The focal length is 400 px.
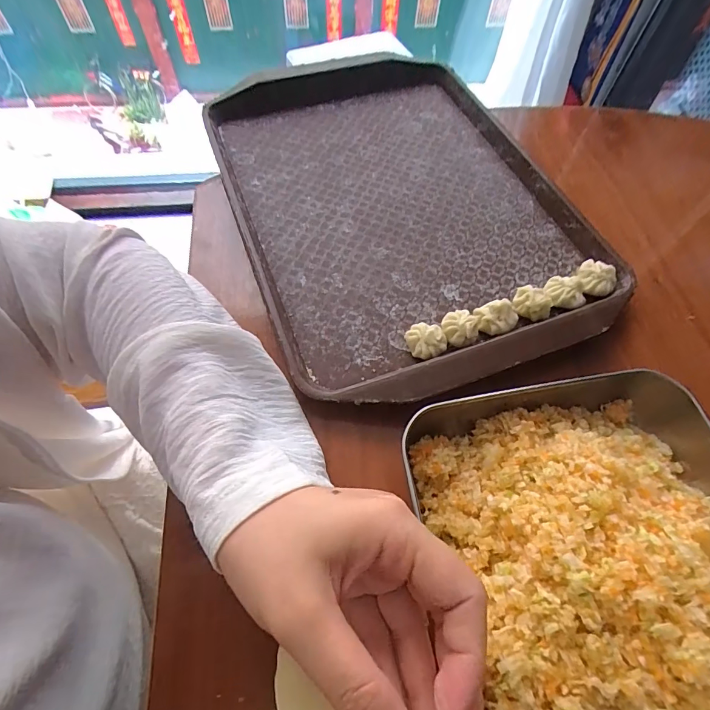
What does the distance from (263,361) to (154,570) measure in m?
0.276

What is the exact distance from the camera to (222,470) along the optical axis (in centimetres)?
19.5

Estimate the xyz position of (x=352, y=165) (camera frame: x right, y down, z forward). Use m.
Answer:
(-0.003, -0.202, 0.432)

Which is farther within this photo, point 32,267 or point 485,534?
point 32,267

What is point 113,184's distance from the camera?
1471mm

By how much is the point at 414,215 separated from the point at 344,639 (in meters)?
0.348

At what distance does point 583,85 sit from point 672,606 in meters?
1.314

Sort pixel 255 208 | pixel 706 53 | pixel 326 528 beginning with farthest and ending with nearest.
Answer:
pixel 706 53, pixel 255 208, pixel 326 528

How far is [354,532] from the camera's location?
166 millimetres

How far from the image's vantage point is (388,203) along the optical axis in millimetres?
401

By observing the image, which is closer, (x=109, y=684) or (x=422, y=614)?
(x=422, y=614)

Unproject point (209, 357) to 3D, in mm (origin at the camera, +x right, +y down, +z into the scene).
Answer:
(-89, 1, 248)

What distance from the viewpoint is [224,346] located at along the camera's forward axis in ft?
0.851

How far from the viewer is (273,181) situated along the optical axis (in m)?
0.415

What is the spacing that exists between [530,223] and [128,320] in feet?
1.190

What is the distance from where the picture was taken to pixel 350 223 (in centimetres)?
38.7

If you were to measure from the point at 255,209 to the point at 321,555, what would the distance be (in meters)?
0.329

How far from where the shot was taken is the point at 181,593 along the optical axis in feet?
0.761

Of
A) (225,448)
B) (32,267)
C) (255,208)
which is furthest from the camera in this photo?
(255,208)

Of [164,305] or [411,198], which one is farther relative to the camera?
[411,198]

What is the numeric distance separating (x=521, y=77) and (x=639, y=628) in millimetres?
1383

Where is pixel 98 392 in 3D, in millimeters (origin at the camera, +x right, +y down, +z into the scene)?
(-293, 43, 462)

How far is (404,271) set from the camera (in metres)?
0.360
